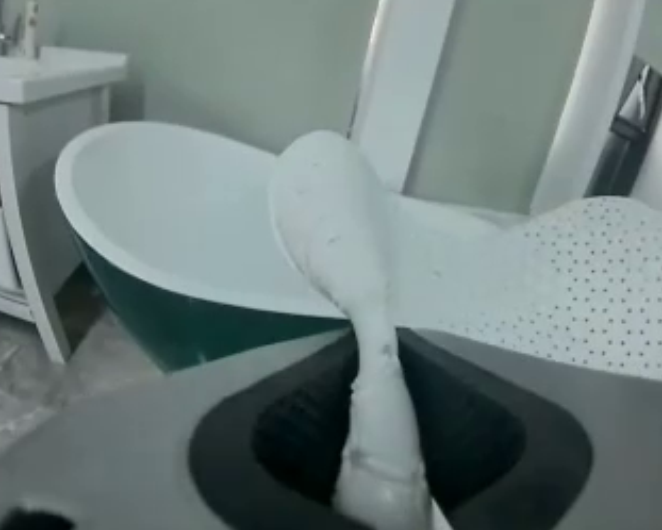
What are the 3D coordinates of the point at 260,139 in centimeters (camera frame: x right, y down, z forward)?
(-27.7, -46.3, 115.0)

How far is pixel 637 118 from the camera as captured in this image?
129.8 centimetres

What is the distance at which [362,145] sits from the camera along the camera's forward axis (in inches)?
41.93

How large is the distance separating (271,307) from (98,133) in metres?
0.589

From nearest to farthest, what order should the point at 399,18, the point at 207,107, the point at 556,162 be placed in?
the point at 399,18 → the point at 207,107 → the point at 556,162

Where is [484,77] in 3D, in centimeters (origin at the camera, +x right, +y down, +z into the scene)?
(63.3, -75.7, 107.3)

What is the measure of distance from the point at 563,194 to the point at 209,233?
1497 mm

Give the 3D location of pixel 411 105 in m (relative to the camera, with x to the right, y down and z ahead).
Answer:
(0.276, -0.548, 0.989)

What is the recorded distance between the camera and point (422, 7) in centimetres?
80.4

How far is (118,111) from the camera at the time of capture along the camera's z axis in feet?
3.427

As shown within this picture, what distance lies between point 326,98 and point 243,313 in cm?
90.9

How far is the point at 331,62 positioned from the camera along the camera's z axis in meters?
0.997

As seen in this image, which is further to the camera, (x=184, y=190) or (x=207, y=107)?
(x=207, y=107)

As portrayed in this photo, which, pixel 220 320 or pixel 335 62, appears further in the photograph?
pixel 335 62

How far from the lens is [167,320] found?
1.562ft

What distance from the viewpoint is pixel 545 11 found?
0.891m

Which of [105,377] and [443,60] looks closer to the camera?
[105,377]

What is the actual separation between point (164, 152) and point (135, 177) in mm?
136

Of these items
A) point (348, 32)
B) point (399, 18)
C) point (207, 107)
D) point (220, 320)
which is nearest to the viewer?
point (220, 320)

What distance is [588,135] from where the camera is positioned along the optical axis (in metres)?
1.075

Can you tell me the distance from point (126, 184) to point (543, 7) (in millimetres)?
1665

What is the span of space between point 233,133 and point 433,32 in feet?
2.698

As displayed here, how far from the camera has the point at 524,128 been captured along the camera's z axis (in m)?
1.208
